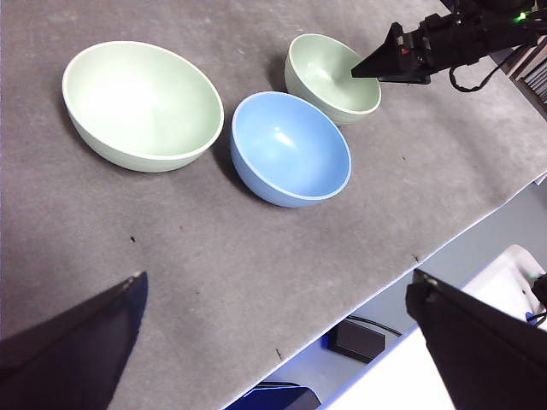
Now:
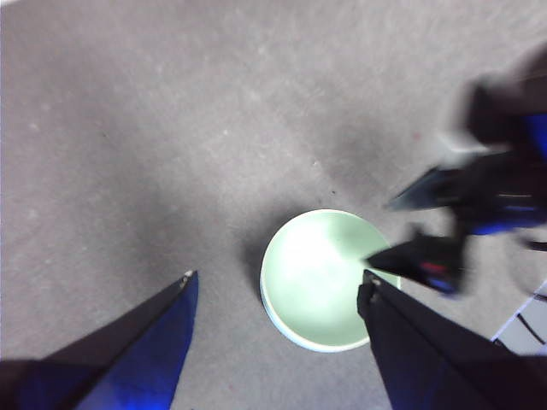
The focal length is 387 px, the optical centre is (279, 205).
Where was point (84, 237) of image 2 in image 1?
[34, 45]
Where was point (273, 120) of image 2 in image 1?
[254, 30]
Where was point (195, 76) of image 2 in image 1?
out of view
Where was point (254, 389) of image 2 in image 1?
[205, 235]
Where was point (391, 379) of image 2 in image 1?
on the gripper
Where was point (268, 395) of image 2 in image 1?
[220, 243]
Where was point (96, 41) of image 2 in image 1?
out of view
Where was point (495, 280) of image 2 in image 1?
[432, 210]
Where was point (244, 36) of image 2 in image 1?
out of view
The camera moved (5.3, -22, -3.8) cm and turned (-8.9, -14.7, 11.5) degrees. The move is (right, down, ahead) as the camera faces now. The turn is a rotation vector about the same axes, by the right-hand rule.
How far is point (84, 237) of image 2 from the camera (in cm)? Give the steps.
In image 1: (34, 45)
Lens distortion: small
Without the rotation = (34, 45) rotated by (8.9, 14.7, -11.5) degrees = (115, 37)
Disparity in y = 37 - 237 = -200 px
Pixels from centre = 37 - 205 = -168 px
Depth = (focal length * move down - pixels from centre * move ahead) / disparity = (387 * (-22) - (-168) * (-3.8)) / (-200) = (-8514 - 638.4) / (-200) = -9152.4 / (-200) = 45.8 cm
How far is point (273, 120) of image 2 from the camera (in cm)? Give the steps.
In image 1: (254, 30)
Lens distortion: small
Without the rotation = (254, 30) rotated by (8.9, 14.7, -11.5) degrees = (311, -50)
Disparity in y = -50 - 120 = -170 px
Pixels from centre = -50 - 205 = -255 px
Depth = (focal length * move down - pixels from centre * move ahead) / disparity = (387 * (-22) - (-255) * (-3.8)) / (-170) = (-8514 - 969) / (-170) = -9483 / (-170) = 55.8 cm
